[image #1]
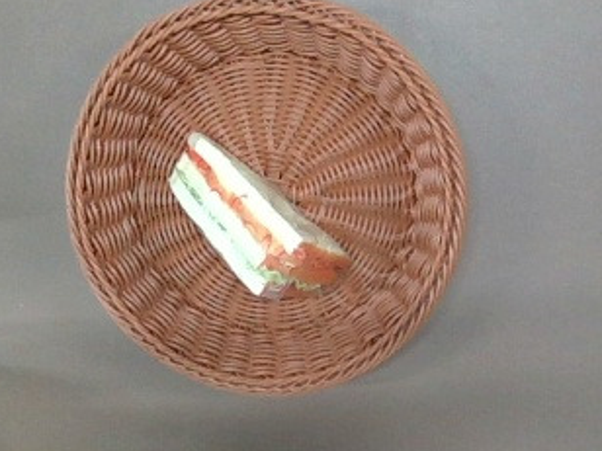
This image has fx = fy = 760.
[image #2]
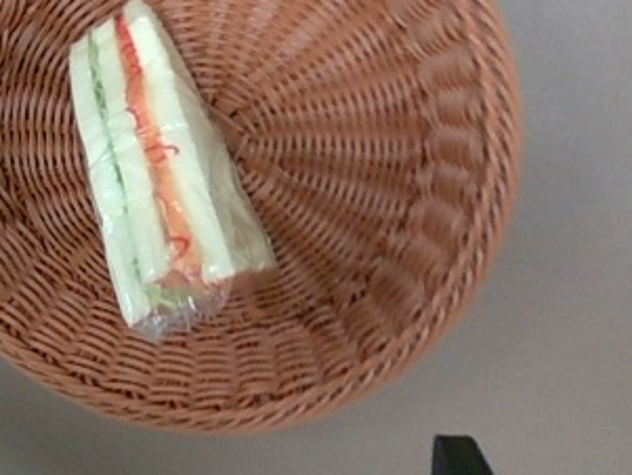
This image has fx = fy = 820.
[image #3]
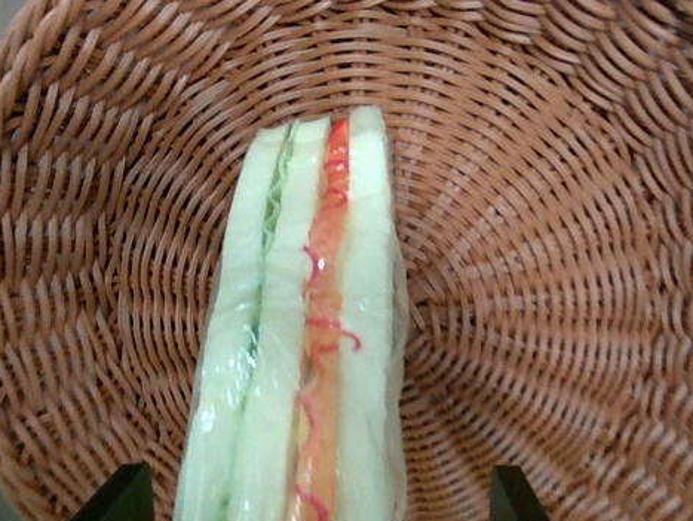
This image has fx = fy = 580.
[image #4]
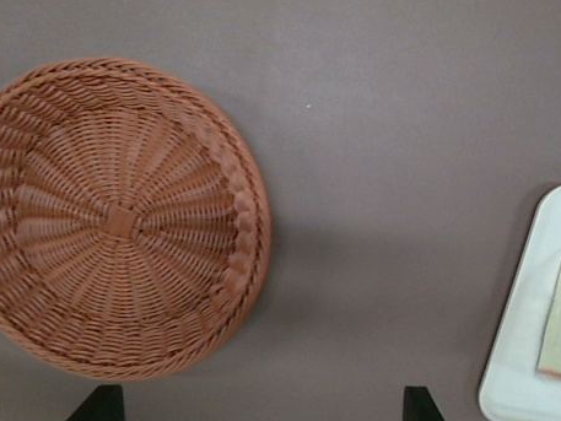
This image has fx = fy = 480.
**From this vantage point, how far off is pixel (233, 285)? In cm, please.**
Somewhere near 45.5 centimetres.

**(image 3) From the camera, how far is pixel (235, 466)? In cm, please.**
The camera is 13.2 centimetres from pixel (235, 466).

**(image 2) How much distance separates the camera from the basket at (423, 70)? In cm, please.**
It's 40.2 centimetres away.

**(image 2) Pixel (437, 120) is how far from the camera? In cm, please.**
Roughly 40.6 centimetres.

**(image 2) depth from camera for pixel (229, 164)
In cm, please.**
Somewhere near 38.6 centimetres.

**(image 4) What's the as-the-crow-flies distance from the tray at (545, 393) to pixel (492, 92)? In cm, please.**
Around 32.1 centimetres, point to point.

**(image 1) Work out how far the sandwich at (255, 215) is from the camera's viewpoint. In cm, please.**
Roughly 51.6 centimetres.

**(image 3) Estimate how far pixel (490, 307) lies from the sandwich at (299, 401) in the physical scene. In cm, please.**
Roughly 10.5 centimetres in a straight line.

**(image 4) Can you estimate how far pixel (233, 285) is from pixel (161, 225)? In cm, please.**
Best guess: 9.3 centimetres.

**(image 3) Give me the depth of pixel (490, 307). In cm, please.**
The camera is 21.8 centimetres from pixel (490, 307).

